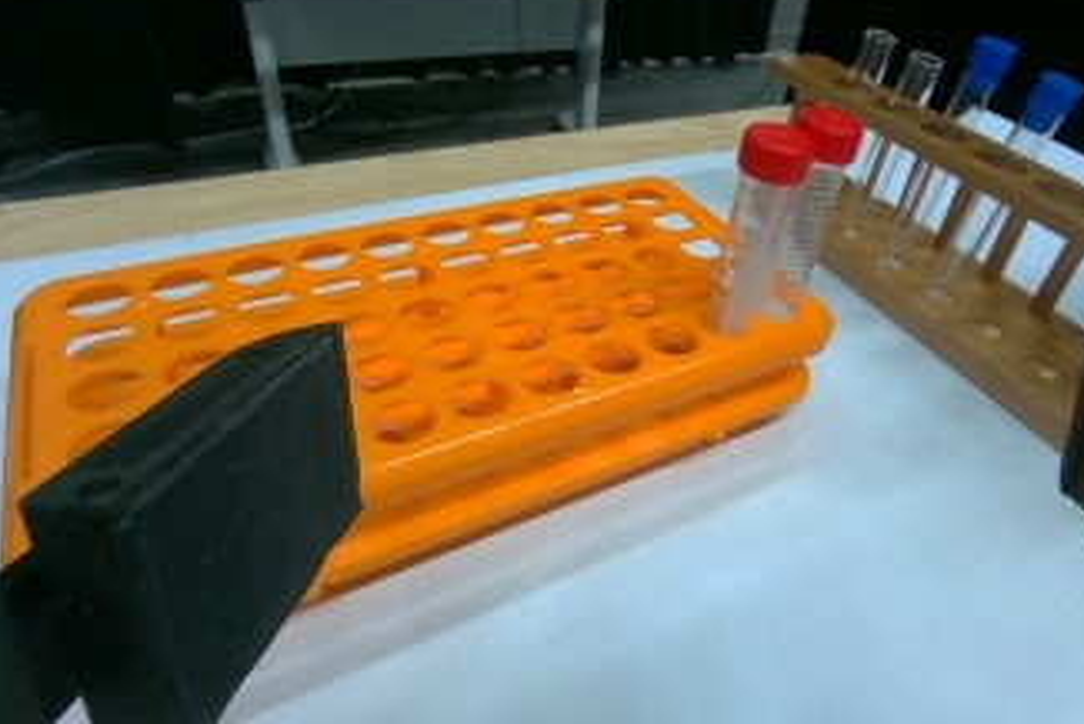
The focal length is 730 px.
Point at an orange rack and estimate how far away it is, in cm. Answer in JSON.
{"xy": [545, 372], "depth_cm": 22.4}
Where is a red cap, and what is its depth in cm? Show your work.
Pixel: (775, 151)
Edge pixels: (740, 146), (812, 160)
Span in pixels = sqrt((812 - 740)^2 + (160 - 146)^2) = 73 px
Physical span: about 2.1 cm
Distance = focal length * physical span / span in pixels = 730 * 2.1 / 73 = 21.0 cm
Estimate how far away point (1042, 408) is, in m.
0.292
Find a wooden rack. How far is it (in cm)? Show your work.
Pixel: (1002, 331)
Edge pixels: (939, 351), (1033, 163)
Span in pixels = sqrt((1033 - 939)^2 + (351 - 163)^2) = 210 px
Physical span: about 8.8 cm
Distance = focal length * physical span / span in pixels = 730 * 8.8 / 210 = 30.6 cm
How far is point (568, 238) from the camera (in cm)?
29.0
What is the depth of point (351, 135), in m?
1.825
